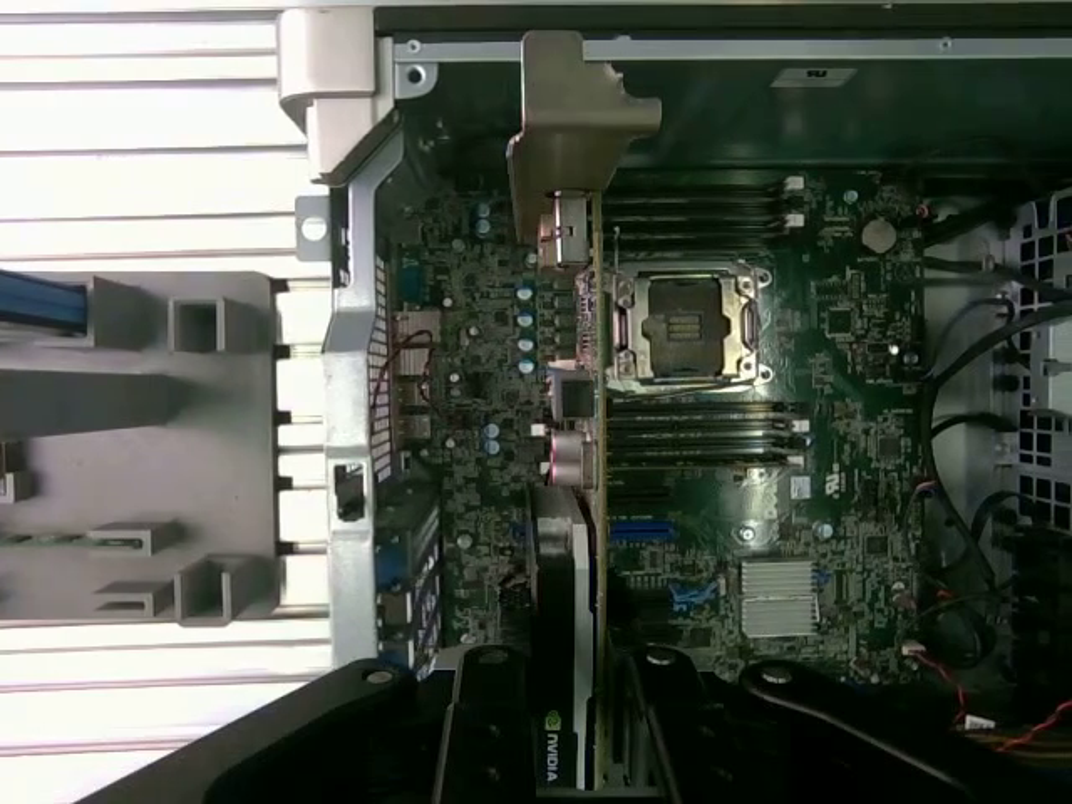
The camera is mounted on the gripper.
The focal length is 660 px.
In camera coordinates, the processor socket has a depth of 37.8 cm.
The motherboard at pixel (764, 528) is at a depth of 38.6 cm.
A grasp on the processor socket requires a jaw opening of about 8.3 cm.
